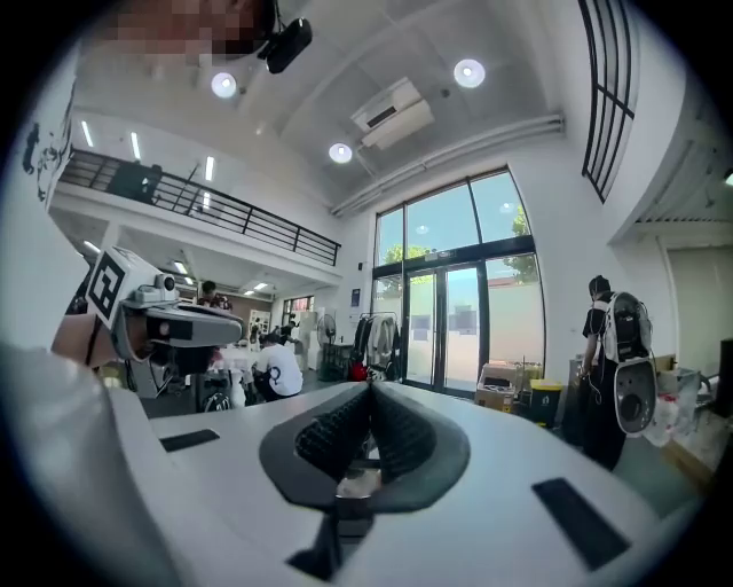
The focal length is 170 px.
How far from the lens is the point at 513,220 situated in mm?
2972

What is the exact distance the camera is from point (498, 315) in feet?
9.690

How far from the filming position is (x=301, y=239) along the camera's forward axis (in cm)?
536.4

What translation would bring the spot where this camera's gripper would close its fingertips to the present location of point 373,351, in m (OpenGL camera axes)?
(0.091, -1.203, -3.892)

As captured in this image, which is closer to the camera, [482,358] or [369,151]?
[482,358]

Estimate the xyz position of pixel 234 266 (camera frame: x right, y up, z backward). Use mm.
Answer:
(-4251, 993, -4561)

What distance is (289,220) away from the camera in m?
4.951

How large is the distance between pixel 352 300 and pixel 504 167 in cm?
568.9

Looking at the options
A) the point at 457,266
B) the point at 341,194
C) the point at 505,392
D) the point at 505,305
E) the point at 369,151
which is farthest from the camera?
the point at 341,194

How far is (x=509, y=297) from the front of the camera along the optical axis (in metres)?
2.867

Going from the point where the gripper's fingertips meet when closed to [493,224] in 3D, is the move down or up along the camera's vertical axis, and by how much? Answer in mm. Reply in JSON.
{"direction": "up", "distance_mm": 1738}

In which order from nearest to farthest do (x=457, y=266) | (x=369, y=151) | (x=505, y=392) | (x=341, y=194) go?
(x=505, y=392)
(x=457, y=266)
(x=369, y=151)
(x=341, y=194)

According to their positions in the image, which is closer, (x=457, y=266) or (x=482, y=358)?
(x=482, y=358)

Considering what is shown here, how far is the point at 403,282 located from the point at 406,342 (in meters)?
1.548

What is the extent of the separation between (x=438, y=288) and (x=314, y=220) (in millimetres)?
4733

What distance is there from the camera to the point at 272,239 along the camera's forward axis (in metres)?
4.647

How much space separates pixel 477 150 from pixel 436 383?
5.826 meters

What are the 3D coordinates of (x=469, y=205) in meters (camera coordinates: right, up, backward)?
(2.486, 2.335, -3.728)

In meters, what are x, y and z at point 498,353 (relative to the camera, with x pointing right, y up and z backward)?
(2.477, -1.068, -2.820)

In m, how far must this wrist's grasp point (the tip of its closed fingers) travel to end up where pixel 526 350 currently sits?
3.840

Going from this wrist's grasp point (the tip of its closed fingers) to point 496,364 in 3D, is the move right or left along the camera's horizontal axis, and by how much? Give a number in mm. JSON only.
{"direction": "right", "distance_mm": 2303}

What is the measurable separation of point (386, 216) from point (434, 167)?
7.090 feet

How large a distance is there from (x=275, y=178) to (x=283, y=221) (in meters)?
1.647

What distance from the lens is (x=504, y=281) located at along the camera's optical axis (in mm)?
2971

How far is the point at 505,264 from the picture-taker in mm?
2987

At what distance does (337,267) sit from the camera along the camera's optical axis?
20.472 ft
